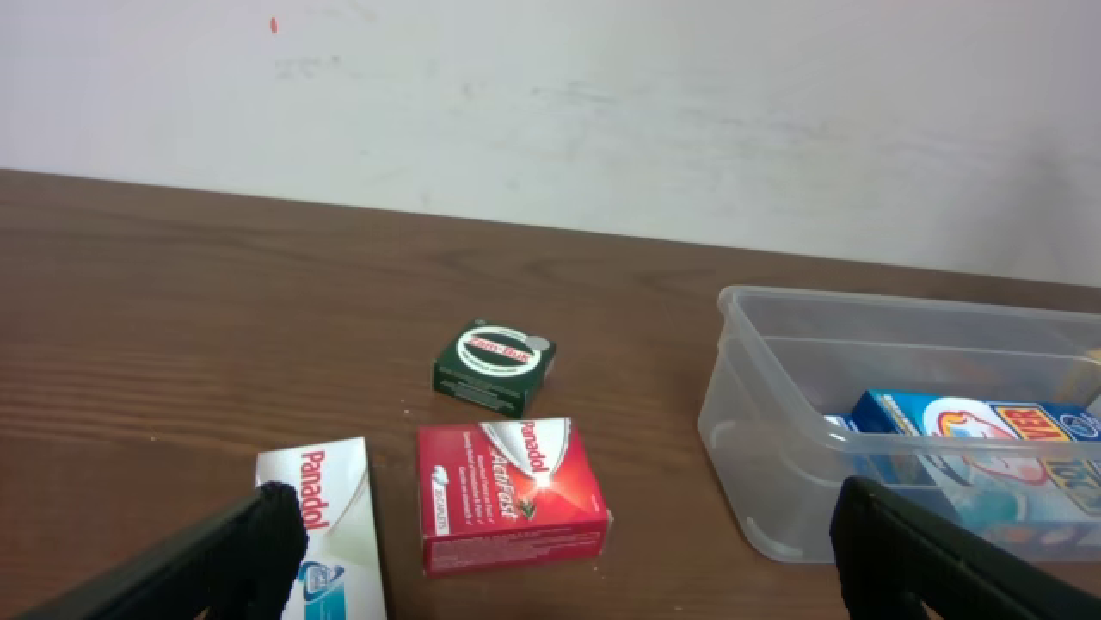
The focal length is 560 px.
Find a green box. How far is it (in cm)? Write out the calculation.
Pixel: (491, 367)
Opposite edges: (444, 348), (541, 382)
Size in pixels = √((541 - 444)² + (382 - 348)²) = 103 px
True size ≈ 6.8 cm
Depth = focal length · true size / size in pixels = 560 · 6.8 / 103 = 37.0 cm
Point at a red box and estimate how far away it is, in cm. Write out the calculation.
Pixel: (513, 510)
Opposite edges: (421, 501), (600, 489)
Size in pixels = √((600 - 421)² + (501 - 489)²) = 179 px
True size ≈ 8.6 cm
Depth = focal length · true size / size in pixels = 560 · 8.6 / 179 = 26.9 cm
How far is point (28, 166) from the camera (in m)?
0.558
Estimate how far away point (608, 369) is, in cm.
41.6
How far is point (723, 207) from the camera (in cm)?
62.1
